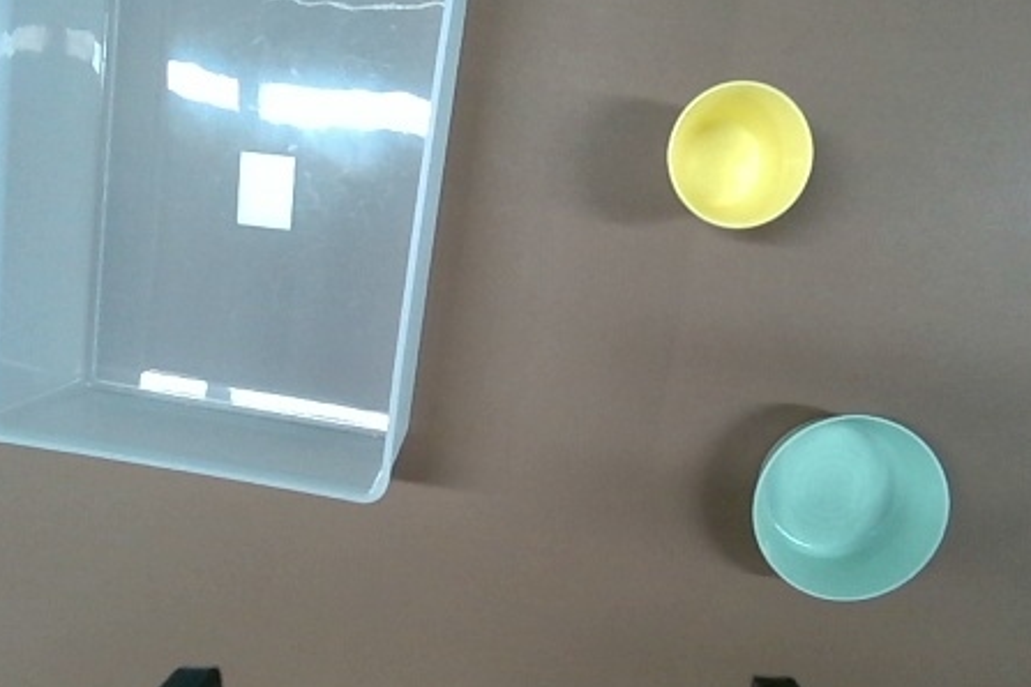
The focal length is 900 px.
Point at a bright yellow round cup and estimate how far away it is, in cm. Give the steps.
Position in the image: (739, 157)
Edges: (740, 81), (740, 227)
Size in the image = 227 − 81 = 146 px
Actual size ≈ 8.7 cm
Depth = focal length × actual size / size in the image = 900 × 8.7 / 146 = 53.6 cm
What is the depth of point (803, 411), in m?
0.582
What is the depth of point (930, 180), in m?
0.552
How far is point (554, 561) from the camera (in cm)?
60.8
